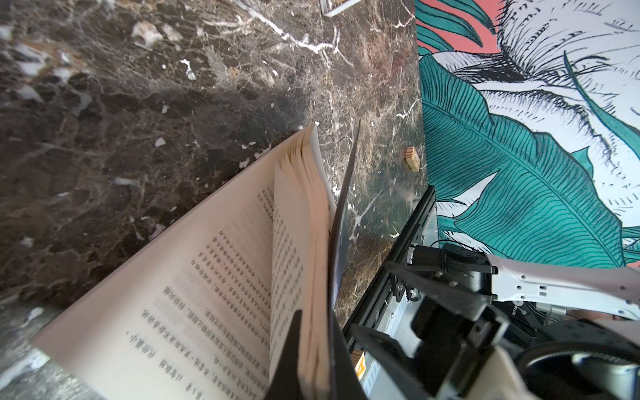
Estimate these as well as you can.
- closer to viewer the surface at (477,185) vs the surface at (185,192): surface at (185,192)
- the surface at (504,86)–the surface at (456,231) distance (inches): 16
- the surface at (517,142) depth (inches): 22
